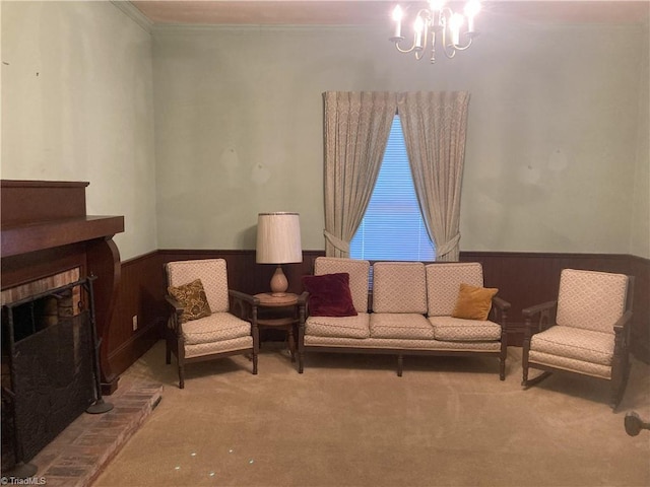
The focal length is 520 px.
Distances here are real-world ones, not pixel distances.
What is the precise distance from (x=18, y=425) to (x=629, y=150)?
530 centimetres

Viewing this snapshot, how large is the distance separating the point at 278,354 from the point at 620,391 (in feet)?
9.03

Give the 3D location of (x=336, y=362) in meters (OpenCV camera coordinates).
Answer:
(0.10, 1.05, 4.61)

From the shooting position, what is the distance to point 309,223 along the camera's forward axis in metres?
5.22

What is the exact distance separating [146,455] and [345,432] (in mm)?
1198

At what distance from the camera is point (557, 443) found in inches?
126

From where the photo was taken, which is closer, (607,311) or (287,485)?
(287,485)

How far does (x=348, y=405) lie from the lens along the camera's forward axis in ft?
12.2

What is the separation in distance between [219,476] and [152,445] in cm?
56

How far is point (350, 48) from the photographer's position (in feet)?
16.4

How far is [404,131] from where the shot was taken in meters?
5.01

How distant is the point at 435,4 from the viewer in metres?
3.17

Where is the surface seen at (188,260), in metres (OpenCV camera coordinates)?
(-1.36, 0.17, 5.24)

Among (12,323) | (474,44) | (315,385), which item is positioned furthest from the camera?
(474,44)

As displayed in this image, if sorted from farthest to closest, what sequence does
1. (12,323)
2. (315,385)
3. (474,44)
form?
(474,44), (315,385), (12,323)

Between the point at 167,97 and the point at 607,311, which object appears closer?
the point at 607,311

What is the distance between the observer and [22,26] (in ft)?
9.94

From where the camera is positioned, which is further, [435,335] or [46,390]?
[435,335]

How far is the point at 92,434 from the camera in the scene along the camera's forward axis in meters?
3.02

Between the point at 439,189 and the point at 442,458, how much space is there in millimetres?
2698

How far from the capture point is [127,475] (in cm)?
282

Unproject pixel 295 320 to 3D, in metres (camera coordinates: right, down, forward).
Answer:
(-0.27, 0.68, 4.64)

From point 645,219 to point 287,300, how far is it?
3334 millimetres
